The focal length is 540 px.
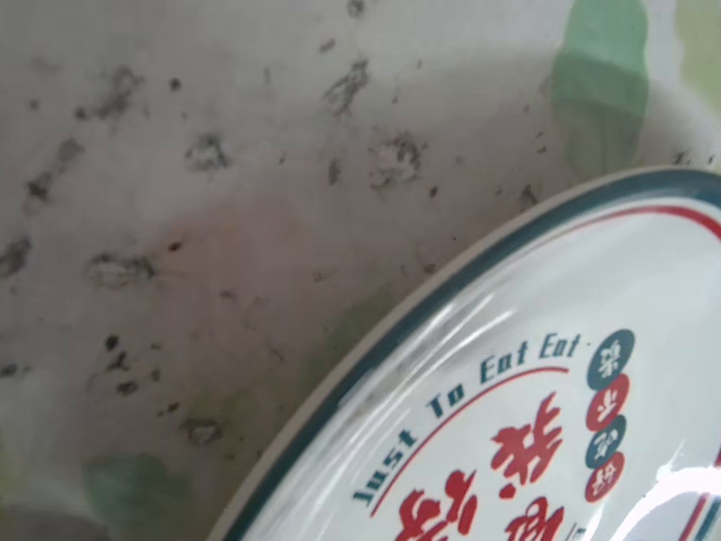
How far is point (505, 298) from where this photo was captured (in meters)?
0.113

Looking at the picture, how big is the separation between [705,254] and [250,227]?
113 millimetres

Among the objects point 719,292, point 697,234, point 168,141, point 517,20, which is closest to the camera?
point 168,141

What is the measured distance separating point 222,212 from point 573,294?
8.2 cm

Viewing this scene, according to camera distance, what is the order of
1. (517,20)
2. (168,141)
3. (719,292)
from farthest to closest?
(719,292), (517,20), (168,141)

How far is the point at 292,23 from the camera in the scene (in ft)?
0.261

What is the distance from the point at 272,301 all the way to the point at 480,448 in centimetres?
7.0

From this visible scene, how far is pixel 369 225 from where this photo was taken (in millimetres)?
99

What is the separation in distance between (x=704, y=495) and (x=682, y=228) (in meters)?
0.139

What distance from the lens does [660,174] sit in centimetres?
10.4

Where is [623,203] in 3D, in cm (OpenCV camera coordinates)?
(5.0, -1.2, 10.2)

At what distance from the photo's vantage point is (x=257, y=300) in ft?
0.304

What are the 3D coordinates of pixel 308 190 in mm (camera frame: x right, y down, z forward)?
(-9, -12, 90)

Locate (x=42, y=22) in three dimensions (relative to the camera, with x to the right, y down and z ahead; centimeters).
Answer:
(-3.7, -2.7, 6.5)

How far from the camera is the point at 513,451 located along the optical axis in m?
0.141

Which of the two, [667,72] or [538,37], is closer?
[538,37]

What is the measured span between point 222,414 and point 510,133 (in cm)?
7.5

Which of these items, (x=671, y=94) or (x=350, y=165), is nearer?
(x=350, y=165)

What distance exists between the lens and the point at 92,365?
0.269ft

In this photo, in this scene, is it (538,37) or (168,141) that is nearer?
(168,141)

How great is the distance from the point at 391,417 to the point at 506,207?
1.89 inches

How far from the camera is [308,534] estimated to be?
111 millimetres

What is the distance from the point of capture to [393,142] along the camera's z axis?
9.5 centimetres
